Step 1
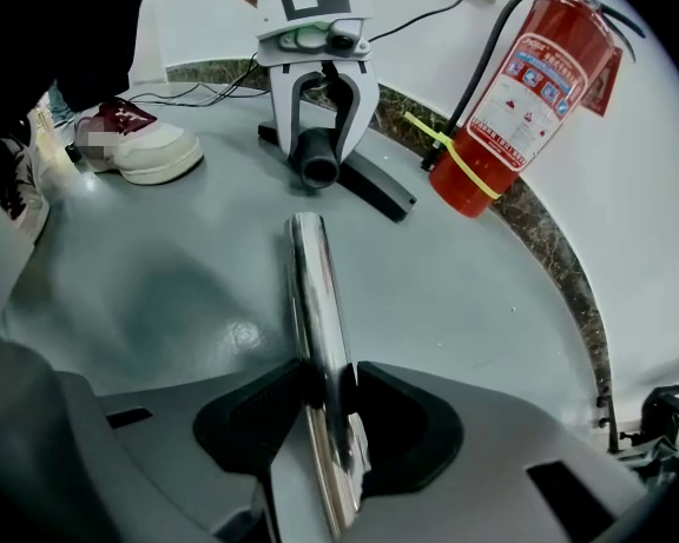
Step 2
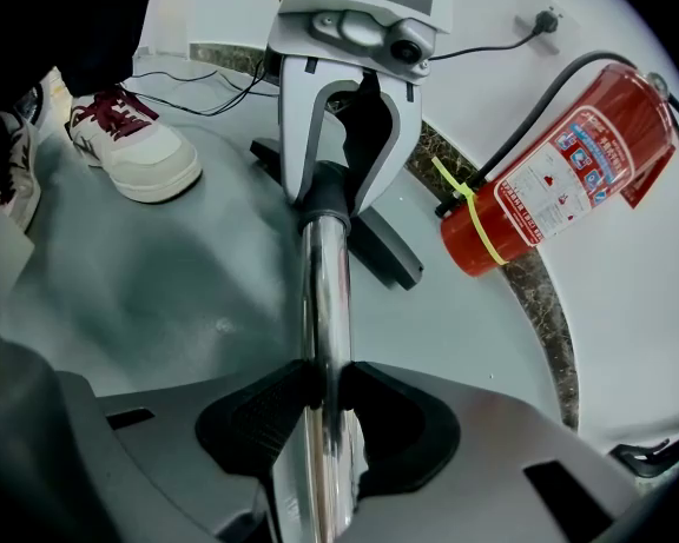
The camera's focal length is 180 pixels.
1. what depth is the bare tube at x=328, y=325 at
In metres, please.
Somewhere near 0.103 m.
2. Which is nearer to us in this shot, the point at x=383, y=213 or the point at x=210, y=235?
It's the point at x=210, y=235.
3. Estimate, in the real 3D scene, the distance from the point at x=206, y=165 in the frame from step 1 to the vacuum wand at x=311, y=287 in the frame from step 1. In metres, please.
Roughly 0.237 m.
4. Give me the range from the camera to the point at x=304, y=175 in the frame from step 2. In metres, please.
Close to 0.111 m.
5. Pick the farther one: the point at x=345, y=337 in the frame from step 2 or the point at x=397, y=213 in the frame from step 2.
It would be the point at x=397, y=213 in the frame from step 2.
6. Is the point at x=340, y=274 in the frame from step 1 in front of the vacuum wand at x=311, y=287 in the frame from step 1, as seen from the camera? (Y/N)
N.
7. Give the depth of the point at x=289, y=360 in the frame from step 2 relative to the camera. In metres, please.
Depth: 0.142 m.
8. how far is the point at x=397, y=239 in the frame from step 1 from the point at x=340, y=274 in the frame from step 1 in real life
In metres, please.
0.091 m
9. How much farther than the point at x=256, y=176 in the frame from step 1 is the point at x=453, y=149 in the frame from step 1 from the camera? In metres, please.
Roughly 0.048 m farther from the camera.
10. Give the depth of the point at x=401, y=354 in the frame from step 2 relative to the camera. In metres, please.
Close to 0.184 m.
